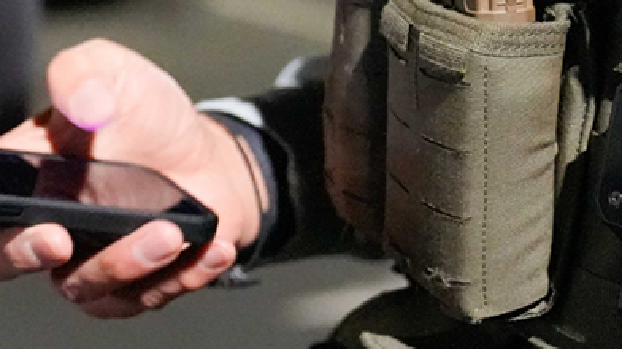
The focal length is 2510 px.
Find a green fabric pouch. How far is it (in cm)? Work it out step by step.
Pixel: (473, 156)
Opposite edges: (457, 13), (486, 318)
Size in pixels = sqrt((486 - 457)^2 + (318 - 13)^2) = 306 px
Real size: about 11.0 cm
Depth = focal length * real size / size in pixels = 2510 * 11.0 / 306 = 90.2 cm
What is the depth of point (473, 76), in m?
0.88
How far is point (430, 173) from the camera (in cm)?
90.9
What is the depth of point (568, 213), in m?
0.91
